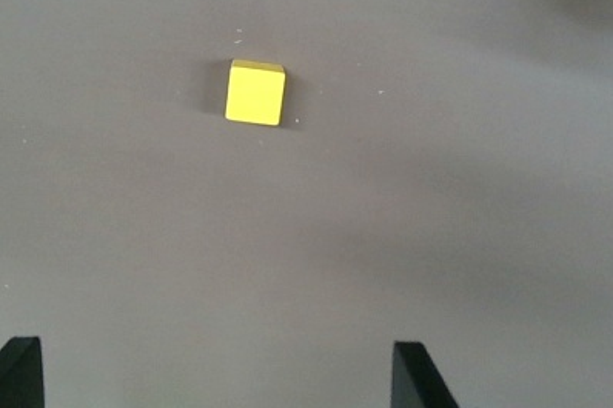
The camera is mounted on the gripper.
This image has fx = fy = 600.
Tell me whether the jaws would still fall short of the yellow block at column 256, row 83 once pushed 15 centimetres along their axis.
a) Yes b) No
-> a) Yes
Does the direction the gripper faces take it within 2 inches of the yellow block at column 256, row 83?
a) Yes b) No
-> b) No
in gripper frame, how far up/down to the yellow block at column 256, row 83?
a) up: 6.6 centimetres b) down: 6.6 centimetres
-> a) up: 6.6 centimetres
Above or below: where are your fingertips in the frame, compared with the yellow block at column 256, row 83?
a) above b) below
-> b) below
